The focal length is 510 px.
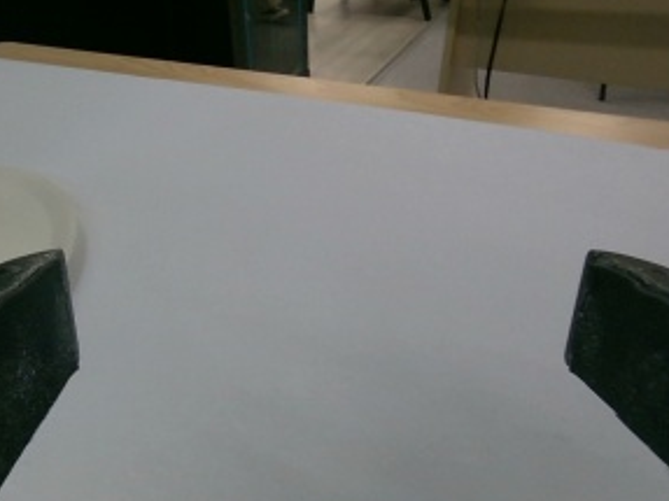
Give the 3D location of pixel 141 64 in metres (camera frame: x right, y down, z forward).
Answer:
(-0.202, -0.195, 0.512)

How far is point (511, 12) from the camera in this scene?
51.78 inches

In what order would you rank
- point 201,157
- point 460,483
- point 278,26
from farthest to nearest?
point 278,26
point 201,157
point 460,483

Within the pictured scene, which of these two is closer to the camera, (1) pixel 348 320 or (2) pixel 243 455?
(2) pixel 243 455

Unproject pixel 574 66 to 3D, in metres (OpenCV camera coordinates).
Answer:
(0.600, -0.464, 1.323)

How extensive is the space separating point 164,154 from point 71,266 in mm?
118

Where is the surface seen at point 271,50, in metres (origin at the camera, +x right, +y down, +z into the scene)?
(-0.232, -0.729, 1.826)

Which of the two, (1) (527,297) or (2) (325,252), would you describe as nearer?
(1) (527,297)

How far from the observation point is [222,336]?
0.20 meters

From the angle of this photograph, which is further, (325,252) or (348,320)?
(325,252)

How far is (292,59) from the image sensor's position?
2.02m

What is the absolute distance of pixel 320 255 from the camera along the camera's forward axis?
0.24 metres

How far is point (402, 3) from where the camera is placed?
128.20 inches

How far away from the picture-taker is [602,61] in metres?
1.29

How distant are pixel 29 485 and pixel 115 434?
2.9cm

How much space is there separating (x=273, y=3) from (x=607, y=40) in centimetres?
106.3

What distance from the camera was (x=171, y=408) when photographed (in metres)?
0.17

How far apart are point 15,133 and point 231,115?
0.16 meters

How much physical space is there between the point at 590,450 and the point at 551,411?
0.02 meters

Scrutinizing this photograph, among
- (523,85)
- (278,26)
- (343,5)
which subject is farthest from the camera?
(343,5)

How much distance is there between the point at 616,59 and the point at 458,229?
127.5 centimetres

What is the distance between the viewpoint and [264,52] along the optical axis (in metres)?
1.78

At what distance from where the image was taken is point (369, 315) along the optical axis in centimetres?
21.0
